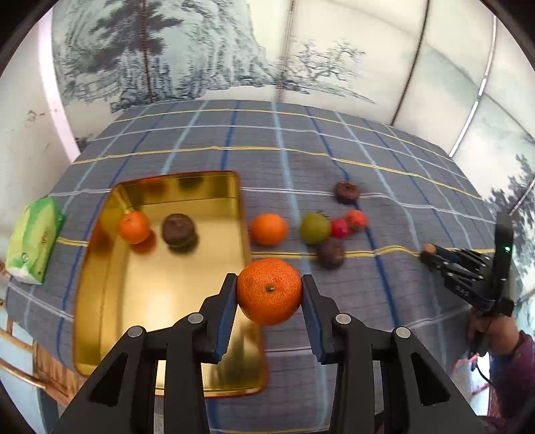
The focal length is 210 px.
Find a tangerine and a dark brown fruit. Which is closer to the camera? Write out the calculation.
Tangerine: pixel (268, 286), depth ≈ 10.4 cm
Dark brown fruit: pixel (329, 250), depth ≈ 21.8 cm
Depths: 10.4 < 21.8
Closer to the camera: tangerine
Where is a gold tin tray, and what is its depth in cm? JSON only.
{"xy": [147, 285], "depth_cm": 19.4}
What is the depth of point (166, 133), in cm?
39.7
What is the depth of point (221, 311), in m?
0.083
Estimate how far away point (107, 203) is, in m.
0.199
